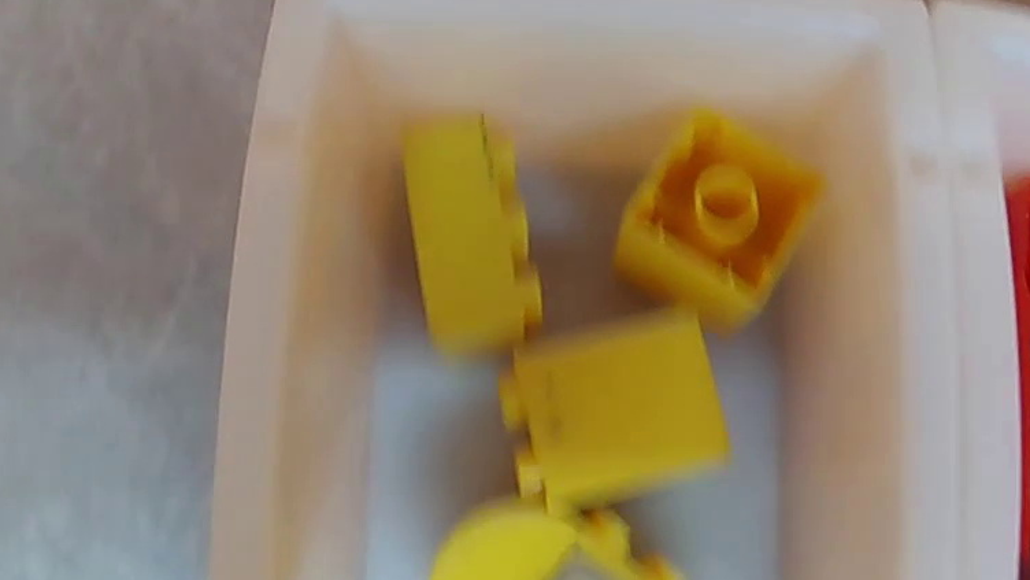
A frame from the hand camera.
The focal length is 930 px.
For a two-finger grasp, how wide is the yellow brick at pixel x=622, y=413?
Probably around 3.9 centimetres.

How wide should I open the fingers to get around the yellow lego at pixel x=719, y=213?
My estimate is 3.3 centimetres.

Need depth of the yellow brick at pixel x=622, y=413 from the camera.
18.4 centimetres from the camera.

Measure the straight-line distance from the yellow lego at pixel x=719, y=213 to the yellow brick at pixel x=622, y=413.
Roughly 4.6 centimetres.

